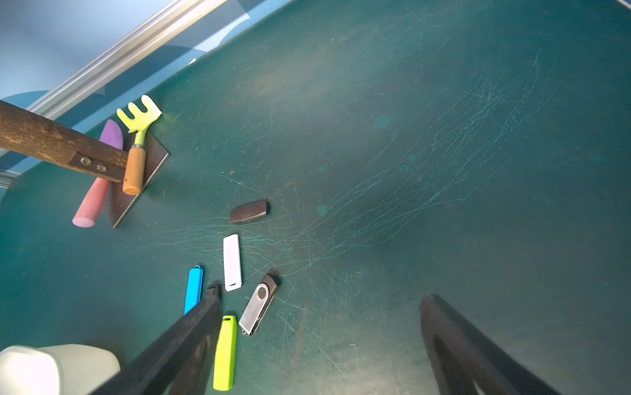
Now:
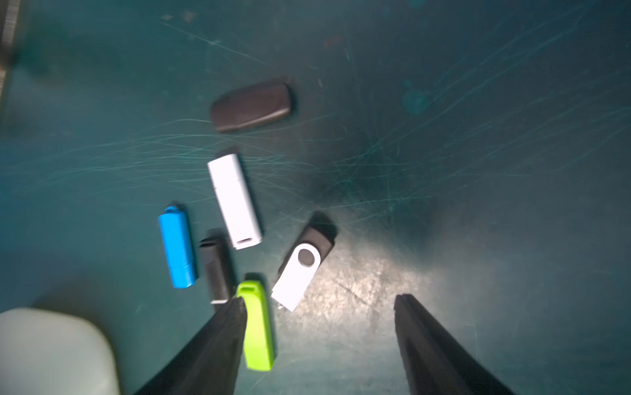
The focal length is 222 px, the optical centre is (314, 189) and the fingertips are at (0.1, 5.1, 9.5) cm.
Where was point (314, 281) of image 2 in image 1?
[265, 313]
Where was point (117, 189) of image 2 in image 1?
[171, 255]
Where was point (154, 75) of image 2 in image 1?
[209, 196]
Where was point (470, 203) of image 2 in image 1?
[346, 261]
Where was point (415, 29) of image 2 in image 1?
[321, 180]
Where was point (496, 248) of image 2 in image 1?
[360, 289]
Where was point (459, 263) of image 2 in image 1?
[342, 300]
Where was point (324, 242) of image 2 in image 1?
[273, 283]
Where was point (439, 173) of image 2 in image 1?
[332, 244]
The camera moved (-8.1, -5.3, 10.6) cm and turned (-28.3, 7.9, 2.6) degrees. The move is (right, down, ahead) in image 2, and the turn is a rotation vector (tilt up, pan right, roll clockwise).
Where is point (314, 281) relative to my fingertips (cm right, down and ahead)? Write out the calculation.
In image 1: (265, 313)
Lens distortion: small
With the camera's turn undone = (265, 313) rotated by (28.3, -7.9, -2.6) degrees = (243, 197)
Parallax in y = 197 - 281 = -84 px
Pixels from centre = 197 - 189 = 8 px
Depth = (focal length * move down - pixels from centre * move ahead) / parallax = (222 * (-5.3) - 8 * 10.6) / (-84) = (-1176.6 - 84.8) / (-84) = -1261.4 / (-84) = 15.0 cm
Right of the camera: about 0.0 cm
Down from the camera: about 5.8 cm
From the fingertips = (right, down, depth) - fingertips = (0.0, 5.8, 15.0) - (0.1, 5.1, 9.5) = (-0.1, 0.7, 5.5) cm
Between the fingers? no
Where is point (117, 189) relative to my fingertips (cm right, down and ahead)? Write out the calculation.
In image 1: (171, 255)
Lens distortion: small, but non-square pixels can throw off triangulation
Depth: about 17.6 cm
Right of the camera = (x - centre x) * depth / focal length = (117 - 314) * 17.6 / 222 = -15.6 cm
Down from the camera = (y - centre y) * depth / focal length = (189 - 189) * 17.6 / 222 = 0.0 cm
From the fingertips = (right, down, depth) - fingertips = (-15.6, 0.0, 17.6) - (0.1, 5.1, 9.5) = (-15.7, -5.1, 8.1) cm
Between the fingers? no
